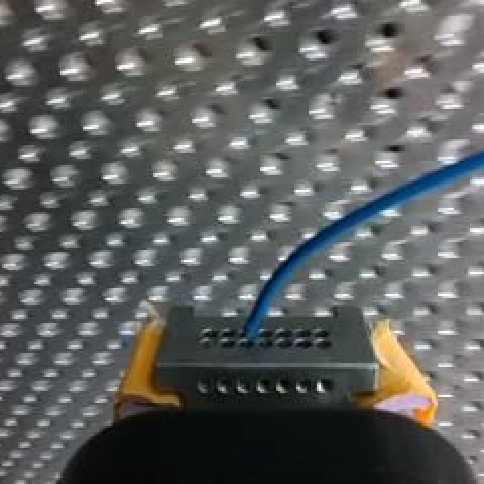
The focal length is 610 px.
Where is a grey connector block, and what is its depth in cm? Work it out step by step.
Pixel: (307, 366)
Edge pixels: (158, 356), (374, 356)
Size in pixels = 374 - 158 = 216 px
Physical size ≈ 4.0 cm
Depth = focal length · physical size / size in pixels = 610 · 4.0 / 216 = 11.3 cm
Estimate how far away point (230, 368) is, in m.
0.110
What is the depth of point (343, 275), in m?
0.240
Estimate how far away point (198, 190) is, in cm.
22.5
